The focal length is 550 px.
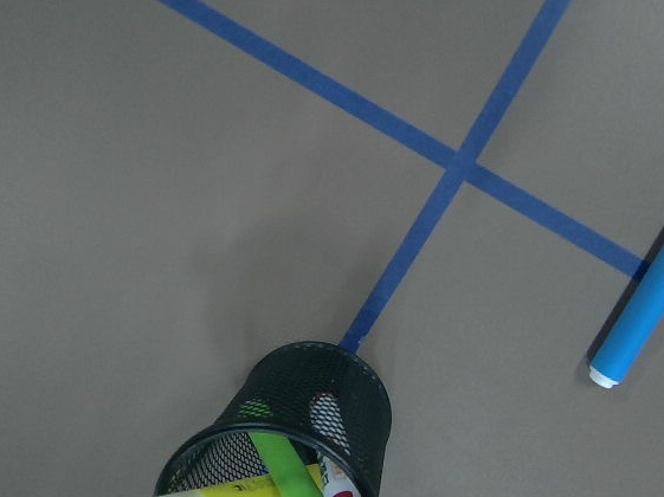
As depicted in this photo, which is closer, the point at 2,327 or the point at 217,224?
the point at 217,224

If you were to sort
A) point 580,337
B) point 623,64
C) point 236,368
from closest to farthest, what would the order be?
1. point 623,64
2. point 580,337
3. point 236,368

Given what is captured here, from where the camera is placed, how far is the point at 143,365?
311 mm

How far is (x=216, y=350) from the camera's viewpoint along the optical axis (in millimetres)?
302

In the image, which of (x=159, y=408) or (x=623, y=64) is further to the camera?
(x=159, y=408)

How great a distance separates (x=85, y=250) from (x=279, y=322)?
0.374 feet

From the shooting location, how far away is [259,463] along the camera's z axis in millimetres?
266

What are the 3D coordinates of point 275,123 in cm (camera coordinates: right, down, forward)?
(-2.8, -6.2, 27.5)

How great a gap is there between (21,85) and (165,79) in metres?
0.080

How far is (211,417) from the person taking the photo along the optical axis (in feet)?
1.014

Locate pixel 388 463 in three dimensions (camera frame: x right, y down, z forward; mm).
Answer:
(31, 117, 296)

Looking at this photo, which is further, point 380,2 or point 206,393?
point 206,393

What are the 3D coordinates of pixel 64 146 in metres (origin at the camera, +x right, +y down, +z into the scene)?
(-0.142, -0.054, 0.296)

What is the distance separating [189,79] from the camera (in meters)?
0.279

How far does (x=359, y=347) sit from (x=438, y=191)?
9.1 centimetres

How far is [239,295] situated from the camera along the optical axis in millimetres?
294

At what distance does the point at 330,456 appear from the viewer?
197mm

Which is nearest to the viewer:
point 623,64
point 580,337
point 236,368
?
point 623,64

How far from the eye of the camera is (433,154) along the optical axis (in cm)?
26.4

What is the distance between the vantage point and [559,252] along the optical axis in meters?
0.263

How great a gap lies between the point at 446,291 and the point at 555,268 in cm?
5.4

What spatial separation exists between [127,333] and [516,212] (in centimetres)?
21.8

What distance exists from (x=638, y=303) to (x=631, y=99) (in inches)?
3.69
